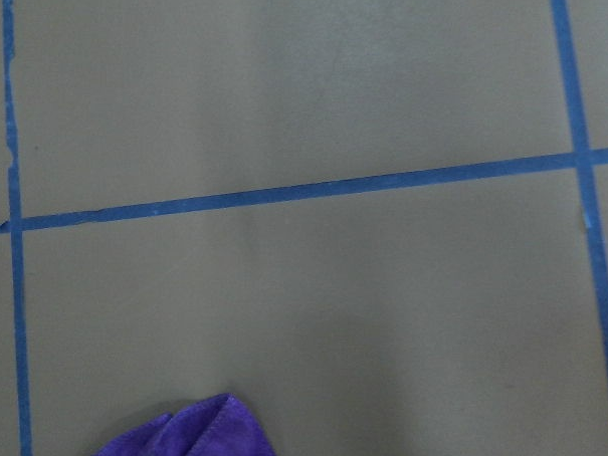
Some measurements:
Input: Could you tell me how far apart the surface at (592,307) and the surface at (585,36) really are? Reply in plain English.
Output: Somewhere around 175 mm.
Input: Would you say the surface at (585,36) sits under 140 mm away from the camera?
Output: Nope.
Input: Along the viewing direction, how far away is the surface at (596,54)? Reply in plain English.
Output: The depth is 301 mm.
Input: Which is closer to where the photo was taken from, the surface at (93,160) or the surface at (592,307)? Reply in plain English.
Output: The surface at (592,307) is closer to the camera.
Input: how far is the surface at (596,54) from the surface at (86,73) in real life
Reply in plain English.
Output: Just about 358 mm.
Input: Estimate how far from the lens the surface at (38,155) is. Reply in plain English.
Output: About 354 mm.
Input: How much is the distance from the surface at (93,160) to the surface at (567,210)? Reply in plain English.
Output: 331 mm or so.
